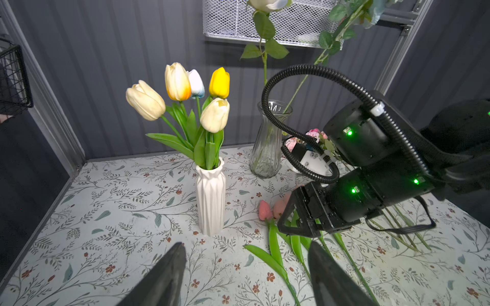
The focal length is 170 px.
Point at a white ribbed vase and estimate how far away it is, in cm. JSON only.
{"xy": [210, 179], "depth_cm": 30.6}
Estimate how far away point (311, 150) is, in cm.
28.4
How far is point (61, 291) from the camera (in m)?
0.295
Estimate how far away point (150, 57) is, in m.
0.477
